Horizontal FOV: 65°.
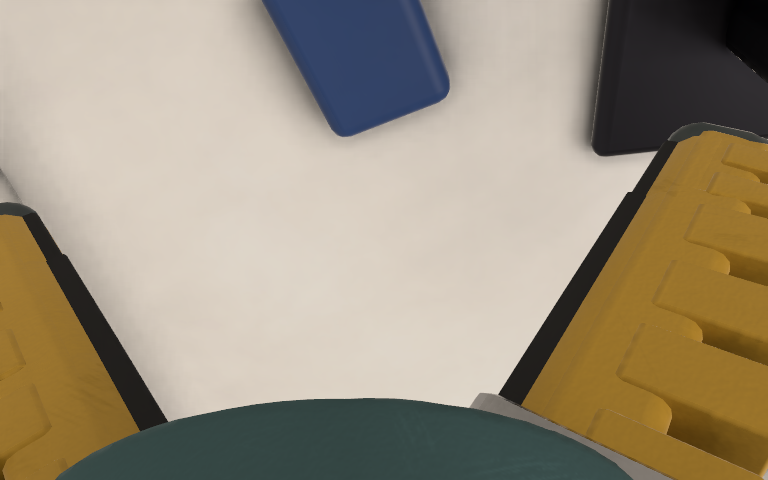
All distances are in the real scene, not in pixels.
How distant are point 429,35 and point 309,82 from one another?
0.06 m

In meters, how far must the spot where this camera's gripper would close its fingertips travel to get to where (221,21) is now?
0.19

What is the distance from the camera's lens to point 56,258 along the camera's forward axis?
9.7 cm

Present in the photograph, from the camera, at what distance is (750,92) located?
278mm

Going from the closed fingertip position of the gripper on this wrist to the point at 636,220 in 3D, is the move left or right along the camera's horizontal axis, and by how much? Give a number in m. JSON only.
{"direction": "right", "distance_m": 0.043}

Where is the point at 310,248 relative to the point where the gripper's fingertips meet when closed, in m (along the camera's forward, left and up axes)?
(0.234, 0.037, -0.007)

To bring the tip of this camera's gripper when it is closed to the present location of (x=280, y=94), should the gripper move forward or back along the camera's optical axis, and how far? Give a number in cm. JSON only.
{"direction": "forward", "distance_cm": 17.1}

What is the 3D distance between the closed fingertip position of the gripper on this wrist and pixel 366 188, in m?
0.21

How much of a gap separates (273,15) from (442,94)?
0.08 metres

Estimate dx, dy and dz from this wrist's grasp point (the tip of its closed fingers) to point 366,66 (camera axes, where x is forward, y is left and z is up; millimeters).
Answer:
(139, 1, 72)

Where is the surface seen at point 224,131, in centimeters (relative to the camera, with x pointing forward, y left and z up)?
(30.1, 8.0, 5.4)

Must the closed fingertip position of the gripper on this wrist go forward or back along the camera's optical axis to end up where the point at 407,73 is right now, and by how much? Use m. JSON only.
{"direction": "forward", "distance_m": 0.142}

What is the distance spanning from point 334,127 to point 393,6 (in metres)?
0.06

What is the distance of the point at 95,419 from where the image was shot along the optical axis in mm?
69

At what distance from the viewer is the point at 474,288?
37.6 centimetres

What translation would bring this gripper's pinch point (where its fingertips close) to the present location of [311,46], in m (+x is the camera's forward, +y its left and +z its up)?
(0.133, 0.024, 0.079)

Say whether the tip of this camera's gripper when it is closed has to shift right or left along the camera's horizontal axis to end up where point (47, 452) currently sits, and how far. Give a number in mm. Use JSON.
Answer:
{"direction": "left", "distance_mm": 31}

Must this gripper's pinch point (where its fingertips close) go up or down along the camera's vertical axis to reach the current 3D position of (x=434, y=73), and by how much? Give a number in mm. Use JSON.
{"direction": "up", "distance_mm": 70}

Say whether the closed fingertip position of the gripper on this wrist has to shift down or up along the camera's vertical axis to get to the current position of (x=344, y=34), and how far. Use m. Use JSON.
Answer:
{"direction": "up", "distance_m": 0.083}

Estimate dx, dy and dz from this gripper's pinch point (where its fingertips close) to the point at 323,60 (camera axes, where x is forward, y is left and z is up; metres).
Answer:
(0.137, 0.020, 0.074)
